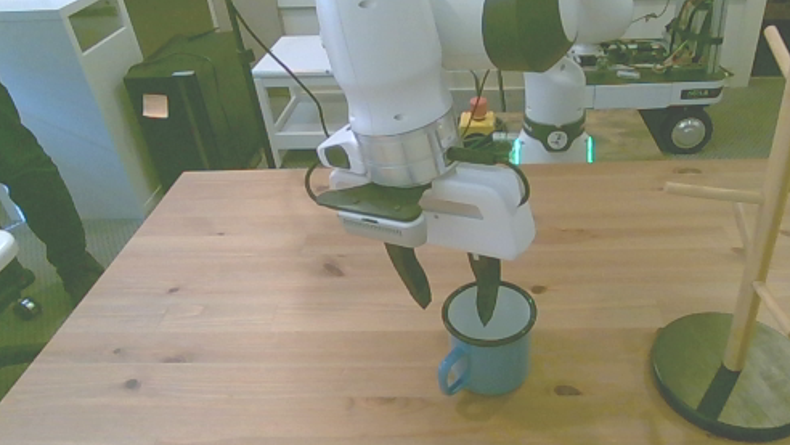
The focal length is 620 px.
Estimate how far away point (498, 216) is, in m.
0.503
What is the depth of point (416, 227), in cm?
56.9
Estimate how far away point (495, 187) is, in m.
0.495
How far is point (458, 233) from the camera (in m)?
0.543
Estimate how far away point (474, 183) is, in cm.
49.9
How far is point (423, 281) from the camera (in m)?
0.660
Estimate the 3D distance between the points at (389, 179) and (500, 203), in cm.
9.3
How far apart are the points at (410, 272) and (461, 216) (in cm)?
13.5
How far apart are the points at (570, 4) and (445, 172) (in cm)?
16.6
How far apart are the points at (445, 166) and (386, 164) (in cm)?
4.9
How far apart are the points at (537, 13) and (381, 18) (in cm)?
11.9
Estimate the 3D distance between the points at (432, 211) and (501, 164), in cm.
8.7
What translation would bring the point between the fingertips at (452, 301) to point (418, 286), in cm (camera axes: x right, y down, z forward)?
-3.6, -1.3, 1.4
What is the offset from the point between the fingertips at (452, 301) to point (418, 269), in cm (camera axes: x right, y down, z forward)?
-3.5, -3.2, 0.9
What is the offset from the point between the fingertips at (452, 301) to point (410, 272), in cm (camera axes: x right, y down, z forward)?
-4.3, -3.0, -0.2
